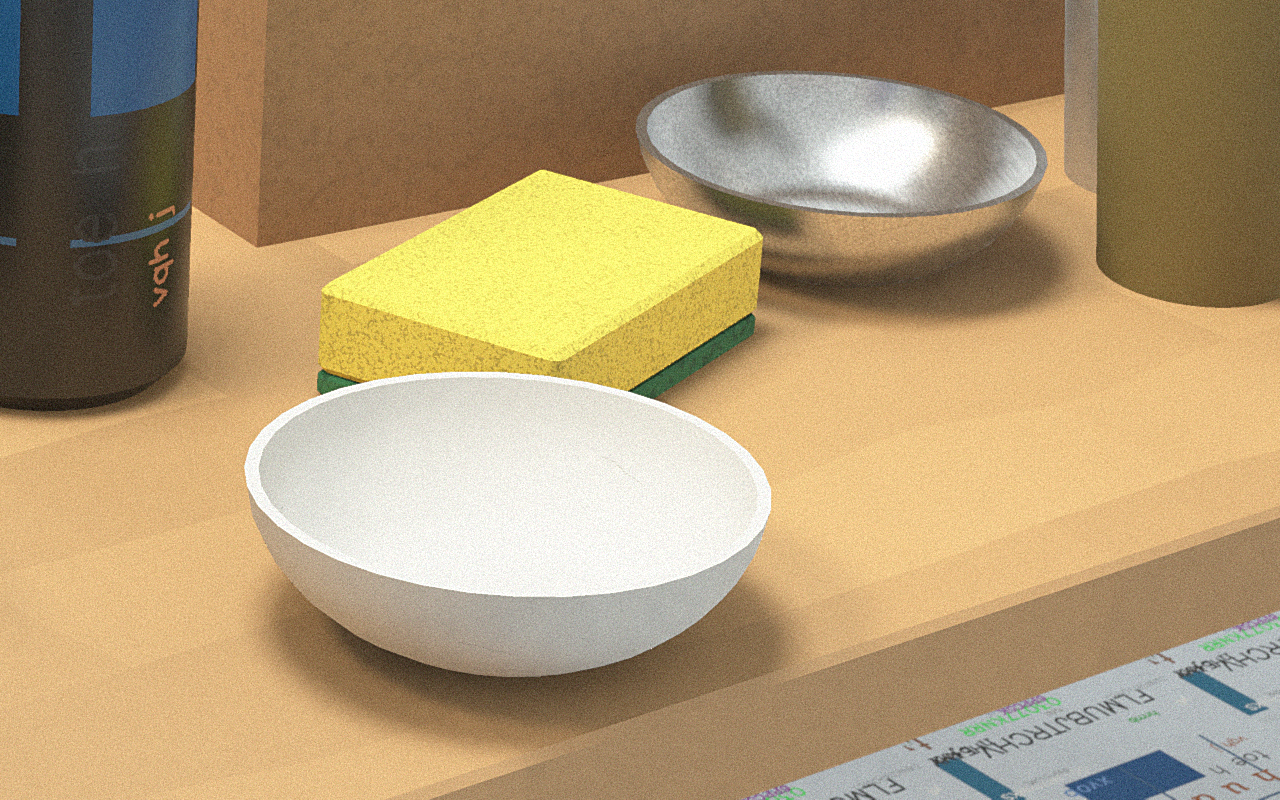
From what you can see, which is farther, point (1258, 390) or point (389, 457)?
point (1258, 390)

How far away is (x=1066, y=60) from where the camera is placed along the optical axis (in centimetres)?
120.5

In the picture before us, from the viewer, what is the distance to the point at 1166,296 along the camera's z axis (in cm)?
113.5

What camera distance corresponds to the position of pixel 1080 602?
980 mm

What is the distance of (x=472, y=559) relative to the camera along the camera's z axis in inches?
37.42

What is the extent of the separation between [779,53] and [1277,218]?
161 mm

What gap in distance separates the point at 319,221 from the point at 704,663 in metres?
0.254

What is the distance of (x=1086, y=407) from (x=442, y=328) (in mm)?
170

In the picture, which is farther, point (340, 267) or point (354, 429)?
point (340, 267)

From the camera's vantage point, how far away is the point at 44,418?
3.320ft

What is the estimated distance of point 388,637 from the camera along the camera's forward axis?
88.5cm

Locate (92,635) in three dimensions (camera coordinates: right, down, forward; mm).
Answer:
(-118, 51, 912)

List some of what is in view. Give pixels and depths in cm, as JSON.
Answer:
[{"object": "bowl", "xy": [842, 168], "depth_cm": 118.0}]

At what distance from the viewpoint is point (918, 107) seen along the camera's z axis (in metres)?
1.180

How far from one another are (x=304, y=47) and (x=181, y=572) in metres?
0.210

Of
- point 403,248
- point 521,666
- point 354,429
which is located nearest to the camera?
point 521,666

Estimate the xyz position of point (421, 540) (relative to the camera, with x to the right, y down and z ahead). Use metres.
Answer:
(-0.049, 0.032, 0.955)

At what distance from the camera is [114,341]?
1.008 m
